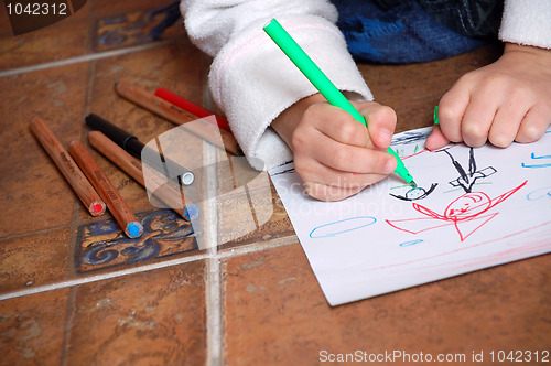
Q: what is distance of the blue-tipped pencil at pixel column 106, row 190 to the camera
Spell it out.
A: sixty centimetres
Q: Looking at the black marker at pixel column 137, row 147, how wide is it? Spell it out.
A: one centimetre
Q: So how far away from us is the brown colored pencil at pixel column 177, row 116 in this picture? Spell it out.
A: sixty-seven centimetres
